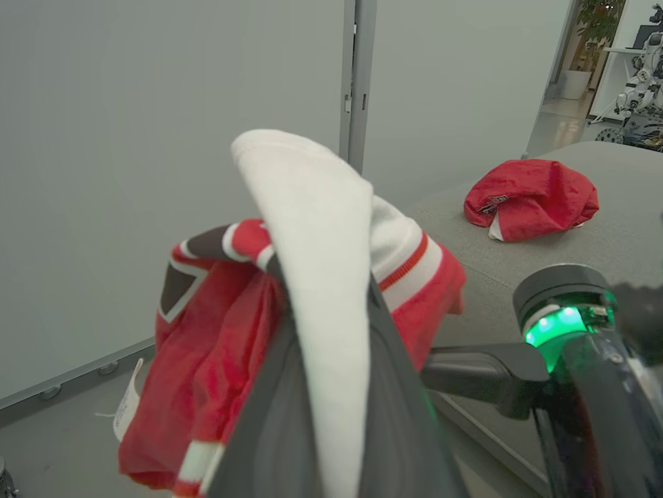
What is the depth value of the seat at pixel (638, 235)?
roughly 0.492 m

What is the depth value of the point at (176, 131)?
roughly 0.533 m

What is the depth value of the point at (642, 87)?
roughly 2.081 m

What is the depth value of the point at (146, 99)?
roughly 0.486 m

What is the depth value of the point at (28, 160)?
roughly 0.427 m

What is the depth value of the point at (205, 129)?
roughly 0.561 m

